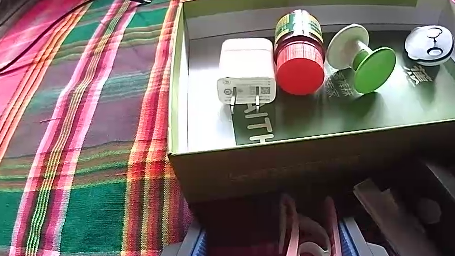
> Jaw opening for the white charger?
Probably around 30mm.
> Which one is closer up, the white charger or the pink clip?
The pink clip is closer to the camera.
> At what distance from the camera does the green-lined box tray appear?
About 108mm from the camera.
